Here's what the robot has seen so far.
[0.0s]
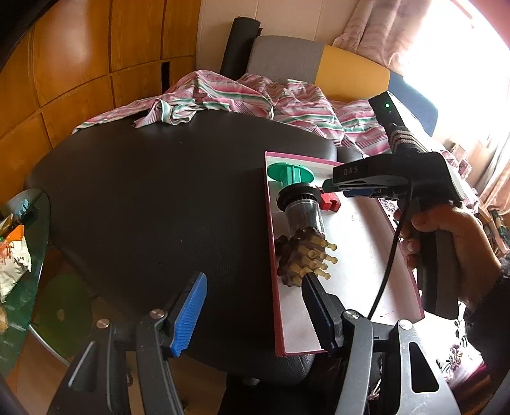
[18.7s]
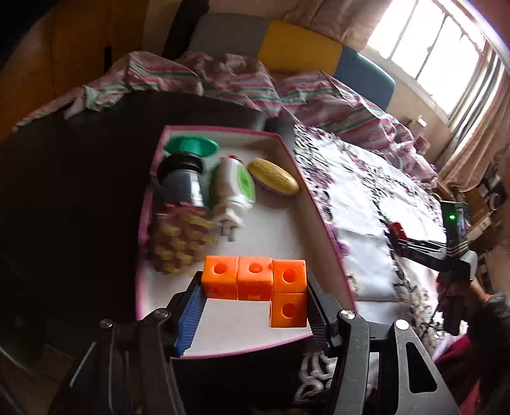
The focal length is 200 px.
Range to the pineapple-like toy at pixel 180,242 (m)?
0.139
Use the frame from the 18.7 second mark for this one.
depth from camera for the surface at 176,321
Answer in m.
0.069
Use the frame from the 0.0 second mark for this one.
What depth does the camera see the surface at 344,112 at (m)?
0.645
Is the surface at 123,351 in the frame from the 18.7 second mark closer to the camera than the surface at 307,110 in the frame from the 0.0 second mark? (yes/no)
Yes
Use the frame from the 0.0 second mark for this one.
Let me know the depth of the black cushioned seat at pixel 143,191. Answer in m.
0.278
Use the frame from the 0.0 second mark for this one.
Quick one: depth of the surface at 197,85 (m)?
0.537
